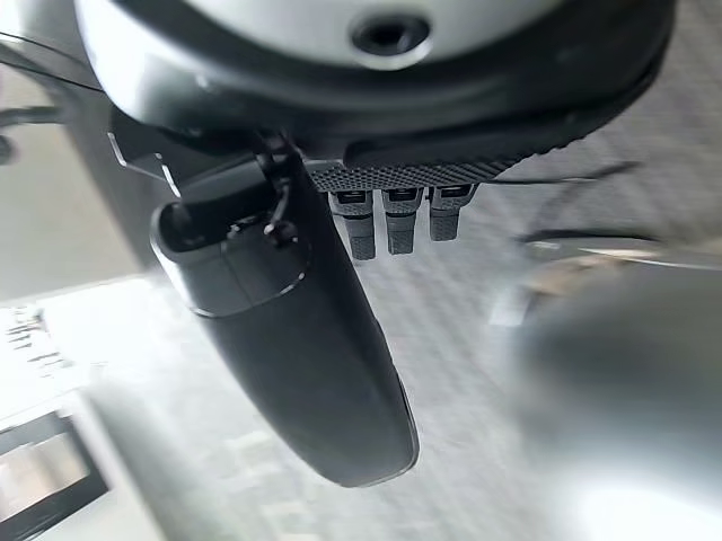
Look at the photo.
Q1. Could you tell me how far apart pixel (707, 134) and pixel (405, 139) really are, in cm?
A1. 62.7cm

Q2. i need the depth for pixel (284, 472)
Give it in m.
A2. 1.206m

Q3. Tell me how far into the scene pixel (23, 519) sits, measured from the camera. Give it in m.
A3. 1.580m

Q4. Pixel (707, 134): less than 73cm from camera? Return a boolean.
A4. true

